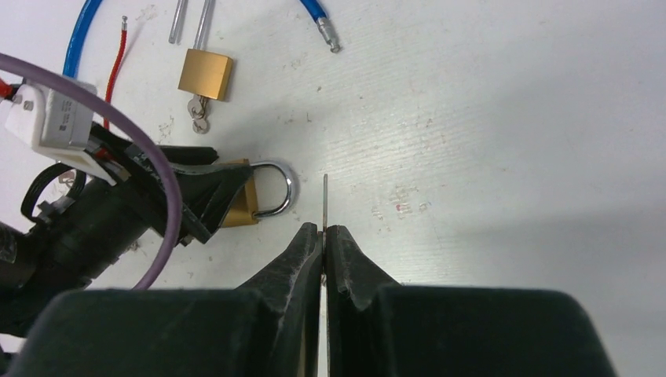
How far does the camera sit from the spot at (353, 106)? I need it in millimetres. 304 millimetres.
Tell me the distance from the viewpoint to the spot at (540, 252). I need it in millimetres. 251 millimetres.
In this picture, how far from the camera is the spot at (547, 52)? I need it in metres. 0.243 metres.
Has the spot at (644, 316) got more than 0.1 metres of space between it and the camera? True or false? True.
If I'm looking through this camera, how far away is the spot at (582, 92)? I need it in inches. 9.3 inches.
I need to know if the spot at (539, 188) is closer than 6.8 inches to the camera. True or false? False.
